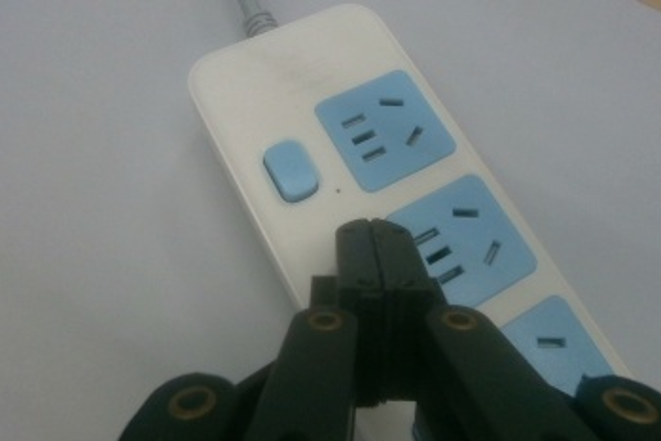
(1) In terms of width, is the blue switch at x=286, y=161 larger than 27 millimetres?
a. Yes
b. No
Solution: b
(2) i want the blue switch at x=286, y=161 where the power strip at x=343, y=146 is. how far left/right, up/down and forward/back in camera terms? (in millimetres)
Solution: Right: 17 millimetres / up: 5 millimetres / forward: 4 millimetres
